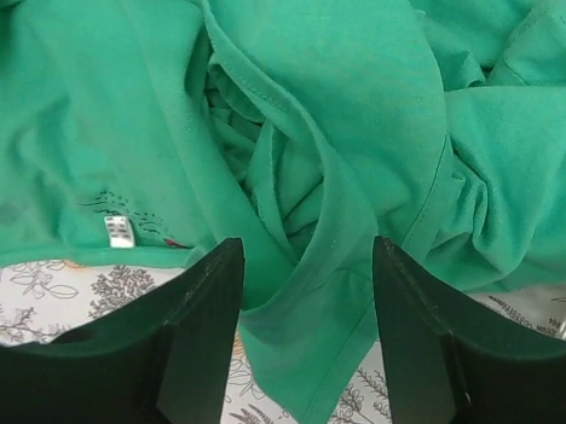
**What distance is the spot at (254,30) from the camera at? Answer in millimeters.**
The spot at (254,30) sits about 161 mm away.

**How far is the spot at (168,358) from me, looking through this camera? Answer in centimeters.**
7.6 cm or so.

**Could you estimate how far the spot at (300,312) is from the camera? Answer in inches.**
Maybe 6.5 in.

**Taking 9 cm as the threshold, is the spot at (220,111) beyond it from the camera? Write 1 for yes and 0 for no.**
1

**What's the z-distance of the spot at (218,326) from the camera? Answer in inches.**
4.4 in from the camera.

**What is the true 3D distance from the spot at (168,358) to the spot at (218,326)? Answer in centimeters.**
It's about 3.7 cm.

